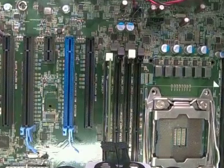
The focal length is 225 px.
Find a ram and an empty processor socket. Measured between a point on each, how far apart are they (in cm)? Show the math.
Ram: at (107, 99), depth: about 23.2 cm
Empty processor socket: at (179, 136), depth: about 23.6 cm
Difference across the image: about 8.6 cm
Depth difference = 23.6 - 23.2 = 0.4 cm
Straight-line distance = sqrt(difference across the image^2 + depth difference^2) = sqrt(8.6^2 + 0.4^2) = 8.6 cm
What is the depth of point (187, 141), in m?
0.24
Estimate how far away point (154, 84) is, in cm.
23.5
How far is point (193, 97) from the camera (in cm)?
23.7
